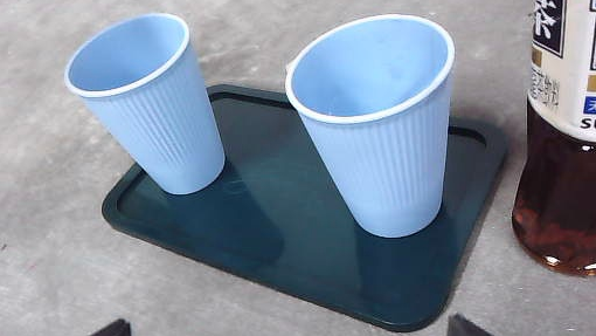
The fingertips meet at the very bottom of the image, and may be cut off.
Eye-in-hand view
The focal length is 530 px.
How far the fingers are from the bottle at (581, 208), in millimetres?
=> About 186 mm straight-line.
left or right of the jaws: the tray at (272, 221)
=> Looks like left.
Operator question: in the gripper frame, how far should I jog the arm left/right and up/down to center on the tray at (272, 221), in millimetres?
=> Shift 11 mm left and 67 mm down.
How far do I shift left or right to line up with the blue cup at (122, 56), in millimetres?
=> I'd say 118 mm left.
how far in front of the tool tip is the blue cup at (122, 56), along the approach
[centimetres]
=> Estimated 28.2 cm.
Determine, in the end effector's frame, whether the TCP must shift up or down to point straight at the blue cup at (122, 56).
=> The gripper should go up.
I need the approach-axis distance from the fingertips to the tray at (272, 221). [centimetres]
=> It's 22.9 cm.
